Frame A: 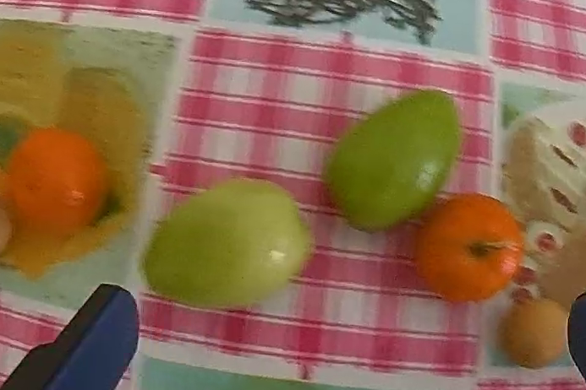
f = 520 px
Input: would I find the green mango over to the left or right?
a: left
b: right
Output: b
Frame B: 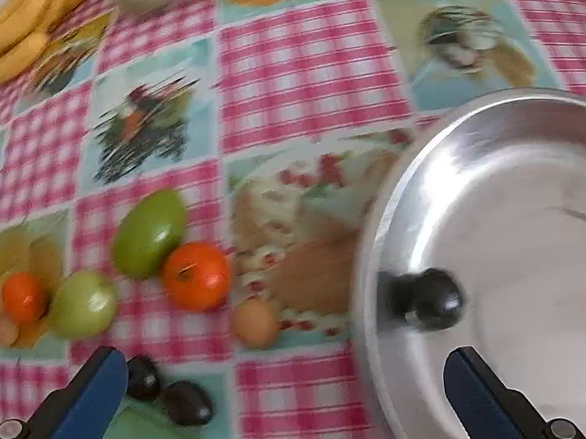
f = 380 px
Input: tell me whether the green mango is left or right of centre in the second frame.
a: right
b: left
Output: b
